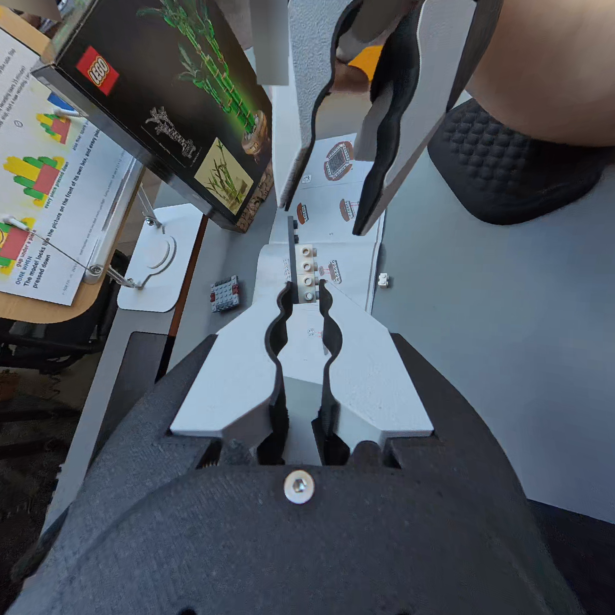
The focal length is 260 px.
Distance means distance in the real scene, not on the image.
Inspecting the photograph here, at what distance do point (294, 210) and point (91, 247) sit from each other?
27.9cm

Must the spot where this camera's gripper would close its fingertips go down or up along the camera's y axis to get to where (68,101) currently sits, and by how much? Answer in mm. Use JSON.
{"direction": "up", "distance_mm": 191}

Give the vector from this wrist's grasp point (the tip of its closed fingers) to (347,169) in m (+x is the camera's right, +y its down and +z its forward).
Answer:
(0.062, -0.197, 0.243)

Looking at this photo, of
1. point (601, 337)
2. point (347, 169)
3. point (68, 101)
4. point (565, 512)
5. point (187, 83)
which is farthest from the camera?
point (347, 169)

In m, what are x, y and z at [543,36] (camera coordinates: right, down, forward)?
(0.179, -0.206, 0.196)

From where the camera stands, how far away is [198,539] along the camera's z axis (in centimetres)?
4.4

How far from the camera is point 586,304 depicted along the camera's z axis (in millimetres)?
244

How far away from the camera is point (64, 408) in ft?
5.119

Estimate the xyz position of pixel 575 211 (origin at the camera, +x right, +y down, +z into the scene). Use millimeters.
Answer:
(279, -100, 269)

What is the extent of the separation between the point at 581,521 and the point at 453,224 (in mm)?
292

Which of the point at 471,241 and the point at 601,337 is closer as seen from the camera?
the point at 601,337

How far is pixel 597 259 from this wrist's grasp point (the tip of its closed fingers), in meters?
0.300

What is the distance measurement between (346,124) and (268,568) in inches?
20.40

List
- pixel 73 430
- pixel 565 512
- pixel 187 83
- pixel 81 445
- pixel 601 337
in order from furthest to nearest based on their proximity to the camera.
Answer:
pixel 73 430 > pixel 81 445 > pixel 187 83 > pixel 601 337 > pixel 565 512

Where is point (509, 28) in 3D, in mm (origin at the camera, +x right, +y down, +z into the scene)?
(153, -211, 196)

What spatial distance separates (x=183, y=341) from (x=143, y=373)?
3.66 inches

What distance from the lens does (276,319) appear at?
10.3cm

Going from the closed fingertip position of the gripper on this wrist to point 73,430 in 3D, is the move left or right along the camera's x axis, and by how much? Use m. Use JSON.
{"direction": "left", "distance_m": 1.408}

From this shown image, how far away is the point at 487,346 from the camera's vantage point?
0.264 m

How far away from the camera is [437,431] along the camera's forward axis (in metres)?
0.063

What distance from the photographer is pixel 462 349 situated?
10.69 inches

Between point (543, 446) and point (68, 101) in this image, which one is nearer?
point (543, 446)

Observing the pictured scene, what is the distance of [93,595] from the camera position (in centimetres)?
3.8

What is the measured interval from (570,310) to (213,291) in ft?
1.412

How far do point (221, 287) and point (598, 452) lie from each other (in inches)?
17.53

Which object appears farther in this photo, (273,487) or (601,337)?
(601,337)

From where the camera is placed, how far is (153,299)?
474 millimetres
